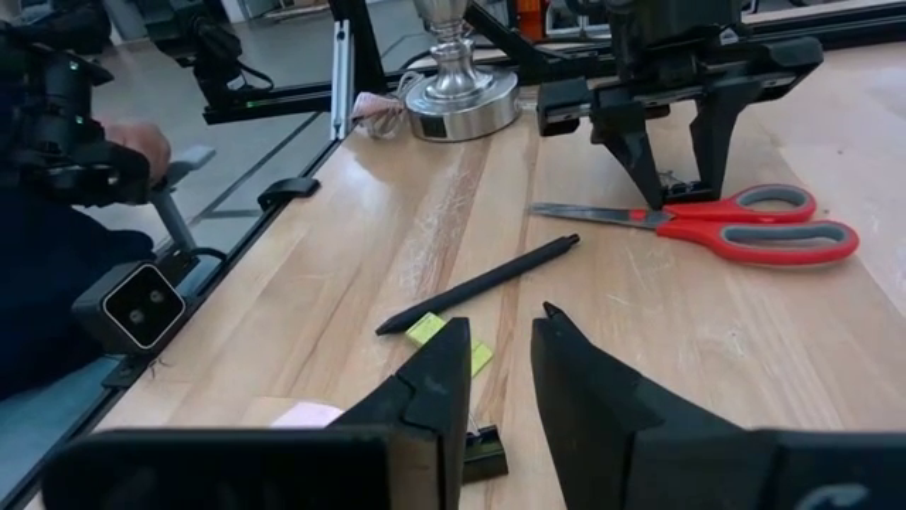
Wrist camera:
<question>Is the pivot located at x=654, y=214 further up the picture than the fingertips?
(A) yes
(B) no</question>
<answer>A</answer>
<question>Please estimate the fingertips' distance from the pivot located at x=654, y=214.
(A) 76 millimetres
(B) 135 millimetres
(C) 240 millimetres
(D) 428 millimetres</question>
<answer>C</answer>
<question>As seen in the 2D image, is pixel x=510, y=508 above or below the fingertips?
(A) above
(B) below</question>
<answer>B</answer>
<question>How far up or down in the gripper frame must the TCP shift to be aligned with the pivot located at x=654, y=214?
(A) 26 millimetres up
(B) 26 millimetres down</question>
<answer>B</answer>
